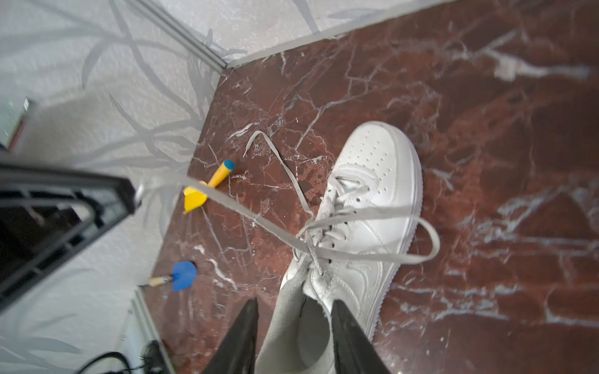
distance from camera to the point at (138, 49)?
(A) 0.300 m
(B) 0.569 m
B

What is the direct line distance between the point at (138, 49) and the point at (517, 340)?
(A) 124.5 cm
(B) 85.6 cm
B

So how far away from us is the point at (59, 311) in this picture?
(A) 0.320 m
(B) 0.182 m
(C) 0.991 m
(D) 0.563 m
D

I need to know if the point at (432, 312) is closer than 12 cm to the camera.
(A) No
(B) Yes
A

